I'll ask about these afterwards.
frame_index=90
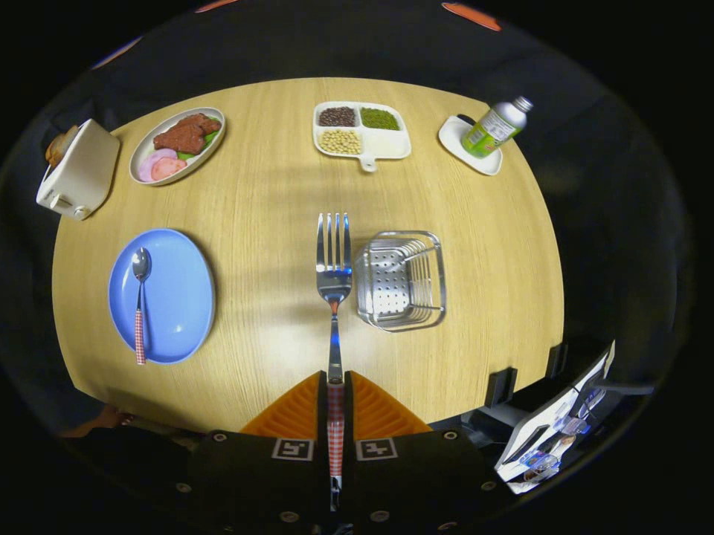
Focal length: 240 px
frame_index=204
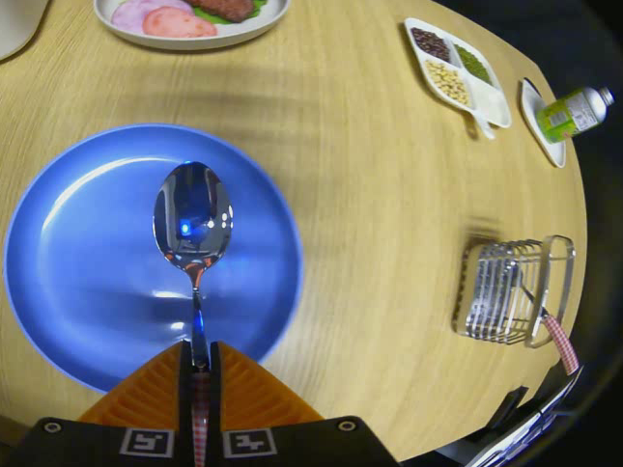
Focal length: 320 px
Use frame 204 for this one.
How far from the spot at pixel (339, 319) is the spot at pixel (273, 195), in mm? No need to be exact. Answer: 122 millimeters.
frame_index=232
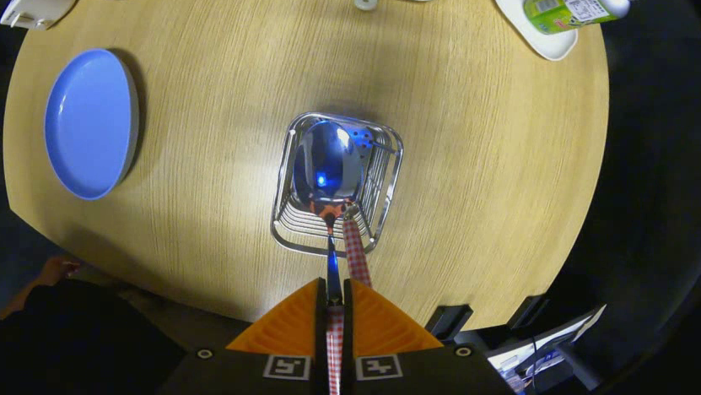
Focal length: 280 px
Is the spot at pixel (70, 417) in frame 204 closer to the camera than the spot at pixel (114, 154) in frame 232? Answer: Yes.
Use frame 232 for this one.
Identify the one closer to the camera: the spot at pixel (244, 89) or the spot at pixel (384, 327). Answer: The spot at pixel (384, 327).
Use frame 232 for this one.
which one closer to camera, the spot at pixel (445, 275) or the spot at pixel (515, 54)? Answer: The spot at pixel (515, 54).
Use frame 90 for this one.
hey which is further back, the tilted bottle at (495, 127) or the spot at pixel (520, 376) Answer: The spot at pixel (520, 376).
